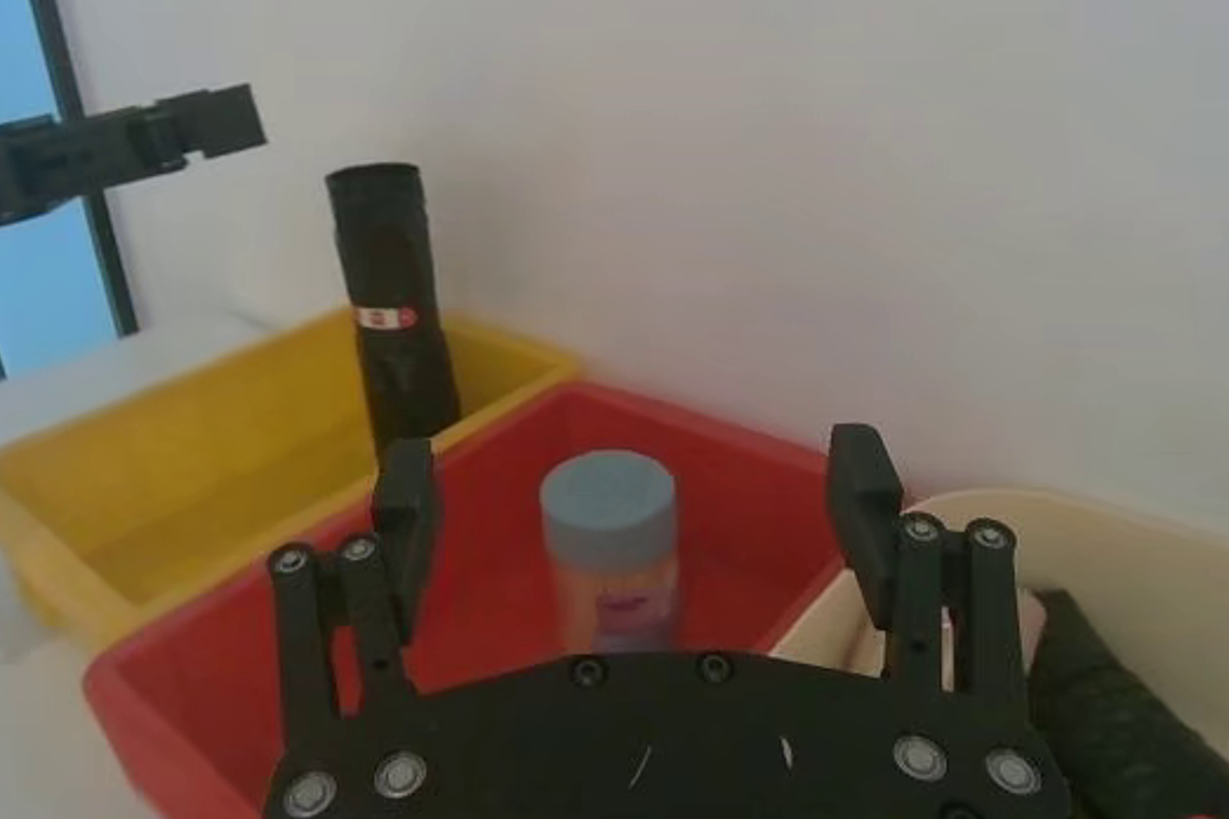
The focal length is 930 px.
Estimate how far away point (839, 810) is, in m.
0.099
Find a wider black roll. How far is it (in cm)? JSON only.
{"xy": [380, 210], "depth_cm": 43.7}
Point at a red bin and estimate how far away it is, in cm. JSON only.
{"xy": [180, 693], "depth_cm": 30.4}
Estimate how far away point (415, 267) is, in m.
0.452
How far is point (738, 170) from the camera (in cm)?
38.0
